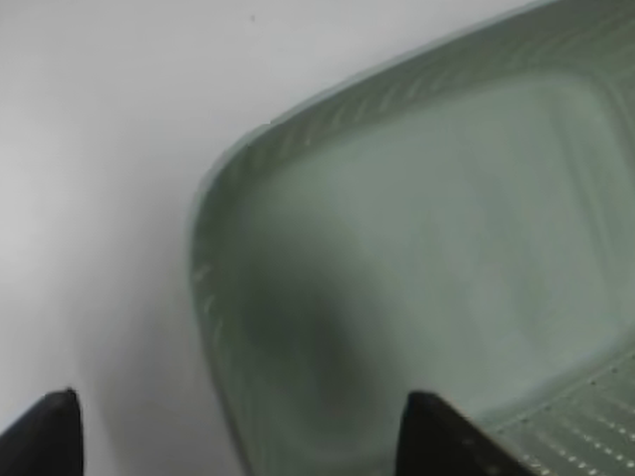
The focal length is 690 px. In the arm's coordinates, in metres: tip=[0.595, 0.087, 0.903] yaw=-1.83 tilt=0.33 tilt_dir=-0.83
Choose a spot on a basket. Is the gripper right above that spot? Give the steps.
Basket: at (452, 228)
Where the gripper would land: (167, 313)
Error right in the image ~ 0.109 m
Error up in the image ~ 0.031 m
Image right, in the arm's axes = (cos(yaw), sin(yaw)) = (cos(-1.83), sin(-1.83)) = (-0.256, -0.967)
Image up, in the arm's axes = (-sin(yaw), cos(yaw)) = (0.967, -0.256)
Move = error right * image right + error up * image up = 0.109 * (-0.256, -0.967) + 0.031 * (0.967, -0.256) = (0.002, -0.113) m
Goal = tip + move = (0.595, 0.087) + (0.002, -0.113) = (0.597, -0.026) m
Distance to move = sqrt(0.002**2 + (-0.113)**2) = 0.113 m
Lined up (within 0.02 m)? 0.113 >= 0.02, so no
